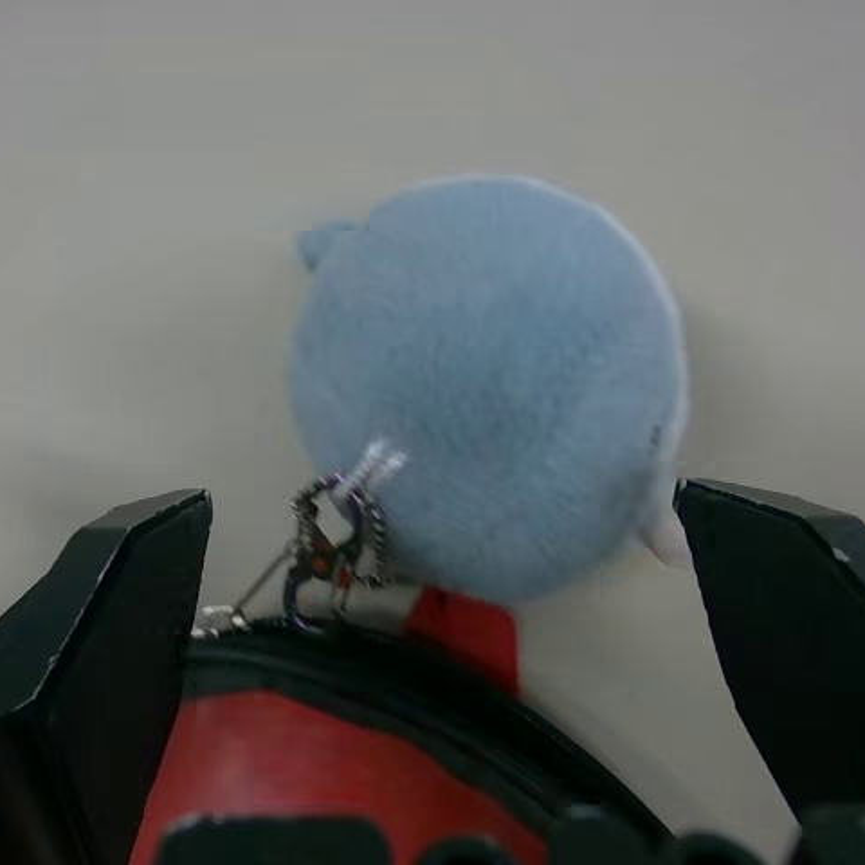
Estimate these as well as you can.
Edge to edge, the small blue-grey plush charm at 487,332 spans 0.070 m.
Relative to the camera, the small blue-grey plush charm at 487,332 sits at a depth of 0.118 m.
